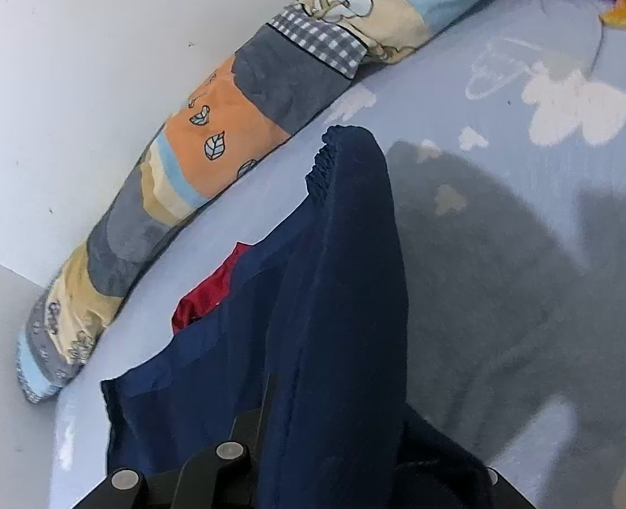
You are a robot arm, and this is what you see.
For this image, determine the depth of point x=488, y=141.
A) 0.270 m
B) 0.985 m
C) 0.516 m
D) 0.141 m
A
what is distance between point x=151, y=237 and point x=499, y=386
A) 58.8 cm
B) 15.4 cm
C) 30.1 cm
A
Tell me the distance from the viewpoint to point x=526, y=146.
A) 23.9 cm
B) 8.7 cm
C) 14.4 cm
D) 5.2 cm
A
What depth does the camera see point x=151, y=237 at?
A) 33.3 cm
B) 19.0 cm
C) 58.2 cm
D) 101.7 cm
C
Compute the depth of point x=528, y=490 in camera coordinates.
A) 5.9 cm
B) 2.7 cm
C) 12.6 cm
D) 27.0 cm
C
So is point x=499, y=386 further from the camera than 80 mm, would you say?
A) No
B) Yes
B
